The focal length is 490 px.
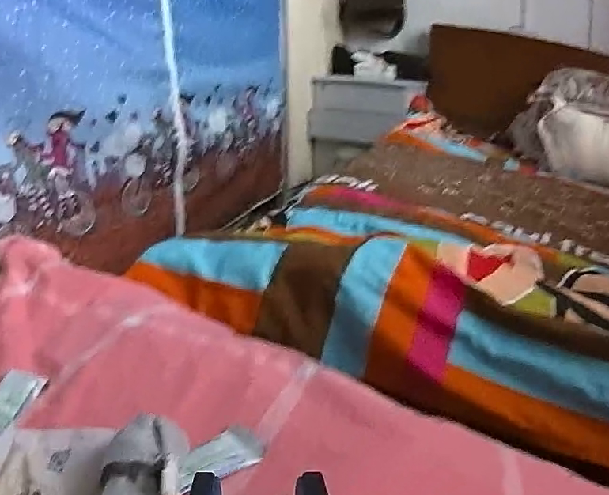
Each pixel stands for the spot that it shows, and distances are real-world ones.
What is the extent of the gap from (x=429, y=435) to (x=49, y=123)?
0.879 metres

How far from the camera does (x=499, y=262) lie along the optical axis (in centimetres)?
54.4

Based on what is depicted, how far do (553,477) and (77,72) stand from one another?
97.9 cm

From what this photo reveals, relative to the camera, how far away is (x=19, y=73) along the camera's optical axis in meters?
0.734

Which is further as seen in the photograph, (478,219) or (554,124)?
(554,124)

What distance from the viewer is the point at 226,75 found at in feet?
4.364

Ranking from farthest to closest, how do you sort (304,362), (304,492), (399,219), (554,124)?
(554,124) → (399,219) → (304,362) → (304,492)

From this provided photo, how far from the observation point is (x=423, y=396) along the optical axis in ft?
1.431

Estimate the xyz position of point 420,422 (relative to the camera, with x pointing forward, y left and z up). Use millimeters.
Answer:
(195, -51, -72)

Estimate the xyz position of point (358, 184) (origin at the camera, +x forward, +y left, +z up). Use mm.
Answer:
(1003, -112, 132)

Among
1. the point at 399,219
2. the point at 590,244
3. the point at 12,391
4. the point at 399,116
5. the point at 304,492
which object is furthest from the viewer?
the point at 399,116

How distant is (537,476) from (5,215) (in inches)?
34.35

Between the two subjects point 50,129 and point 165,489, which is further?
point 50,129

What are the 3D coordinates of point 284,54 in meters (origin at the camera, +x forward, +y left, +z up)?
(1.760, 0.059, 0.745)

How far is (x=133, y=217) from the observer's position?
1072mm

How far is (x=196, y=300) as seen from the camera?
19.97 inches

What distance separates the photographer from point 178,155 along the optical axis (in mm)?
1175

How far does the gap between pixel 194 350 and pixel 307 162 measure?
1.907 m

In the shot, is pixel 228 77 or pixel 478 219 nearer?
pixel 478 219

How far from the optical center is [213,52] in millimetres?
1253

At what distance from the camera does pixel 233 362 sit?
22.6 cm

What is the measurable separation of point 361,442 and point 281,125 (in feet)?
5.284

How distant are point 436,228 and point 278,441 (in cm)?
61.1
